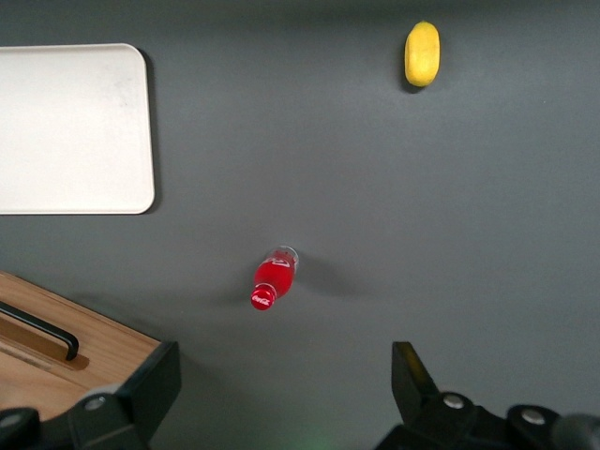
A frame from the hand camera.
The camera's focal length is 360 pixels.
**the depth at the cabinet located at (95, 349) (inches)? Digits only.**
22.5

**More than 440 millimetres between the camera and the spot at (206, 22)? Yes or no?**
Yes.

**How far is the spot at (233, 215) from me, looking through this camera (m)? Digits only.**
0.605

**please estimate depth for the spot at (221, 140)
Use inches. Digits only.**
23.2

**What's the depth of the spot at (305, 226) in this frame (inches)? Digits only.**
23.7

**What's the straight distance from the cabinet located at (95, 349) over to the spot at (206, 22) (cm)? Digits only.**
54.9

